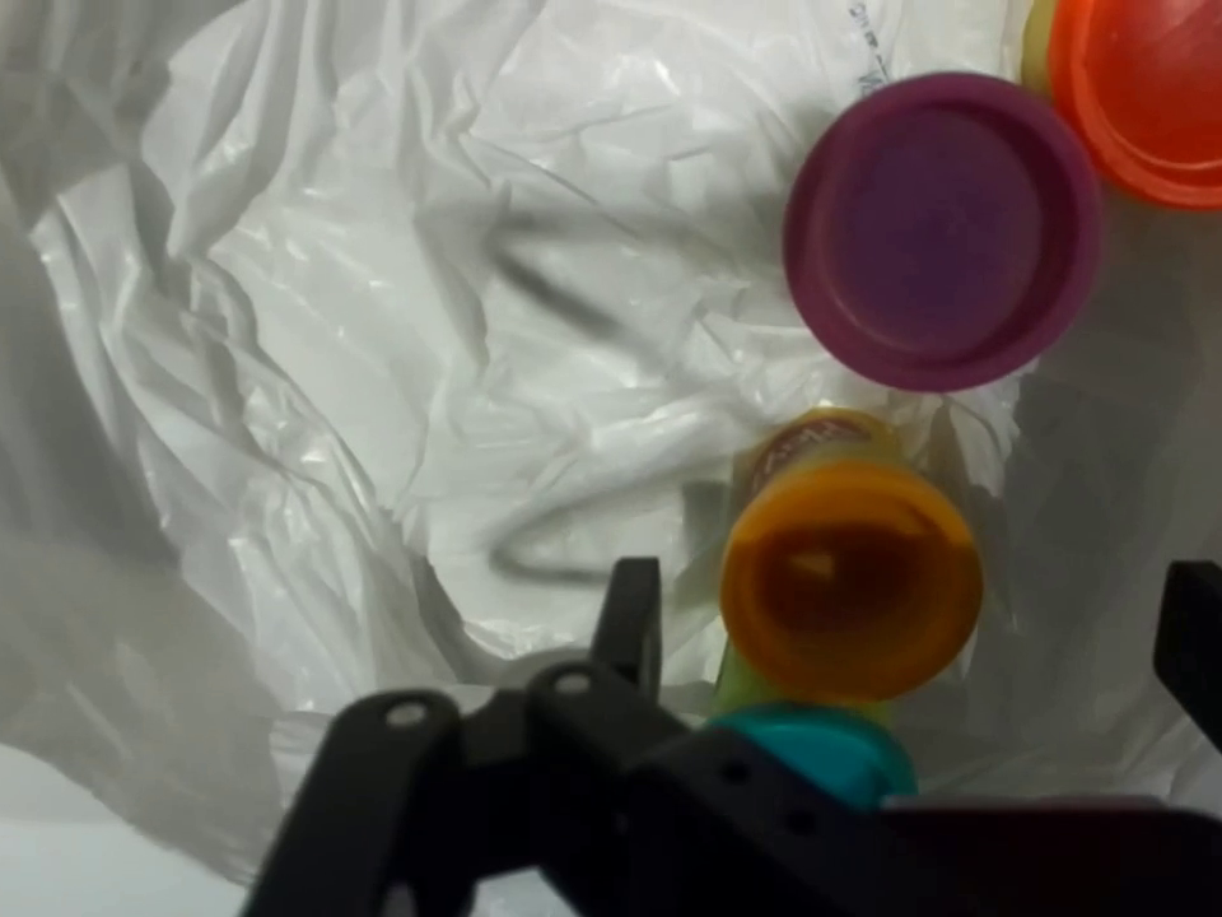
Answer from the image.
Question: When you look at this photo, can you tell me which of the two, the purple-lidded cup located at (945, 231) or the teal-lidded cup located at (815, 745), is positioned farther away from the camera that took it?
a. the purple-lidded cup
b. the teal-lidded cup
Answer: b

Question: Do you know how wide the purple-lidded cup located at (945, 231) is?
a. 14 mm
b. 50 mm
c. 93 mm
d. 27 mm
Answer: b

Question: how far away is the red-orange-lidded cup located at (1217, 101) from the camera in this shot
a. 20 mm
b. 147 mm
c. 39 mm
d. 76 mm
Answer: b

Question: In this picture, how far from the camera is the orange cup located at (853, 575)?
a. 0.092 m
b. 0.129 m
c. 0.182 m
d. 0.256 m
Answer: c

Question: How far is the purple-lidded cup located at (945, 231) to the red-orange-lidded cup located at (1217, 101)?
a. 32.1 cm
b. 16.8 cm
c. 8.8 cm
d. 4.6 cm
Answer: d

